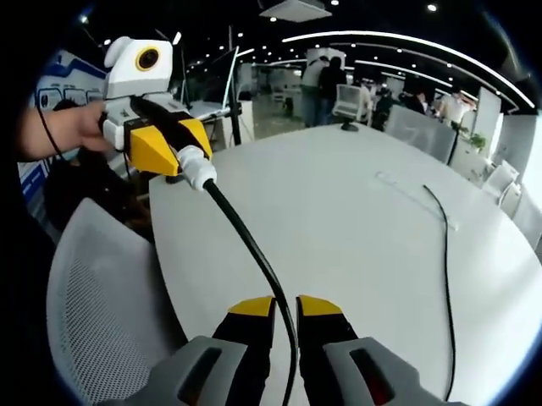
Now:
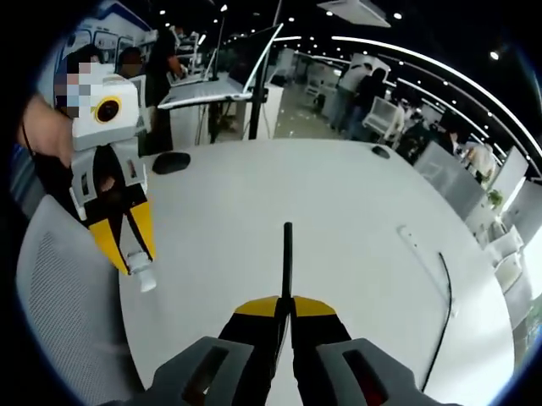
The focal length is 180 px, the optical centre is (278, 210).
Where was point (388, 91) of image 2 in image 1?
[349, 76]
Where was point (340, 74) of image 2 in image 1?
[300, 74]
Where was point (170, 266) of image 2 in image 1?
[202, 234]
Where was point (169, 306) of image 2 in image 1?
[207, 259]
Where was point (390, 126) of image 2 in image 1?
[359, 107]
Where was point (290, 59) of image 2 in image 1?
[250, 73]
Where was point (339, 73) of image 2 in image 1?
[299, 72]
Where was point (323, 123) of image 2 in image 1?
[298, 124]
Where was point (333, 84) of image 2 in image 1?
[296, 85]
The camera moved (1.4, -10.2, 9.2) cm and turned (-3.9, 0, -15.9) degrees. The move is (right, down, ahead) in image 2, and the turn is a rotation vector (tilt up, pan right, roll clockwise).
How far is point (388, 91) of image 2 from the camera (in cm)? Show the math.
Match in image 1: (349, 76)
Lens distortion: too large to triangulate
Depth by eye ≈ 210.2 cm
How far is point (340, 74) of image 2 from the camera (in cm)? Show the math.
Match in image 1: (300, 74)
Lens distortion: too large to triangulate
Depth by eye ≈ 299.8 cm
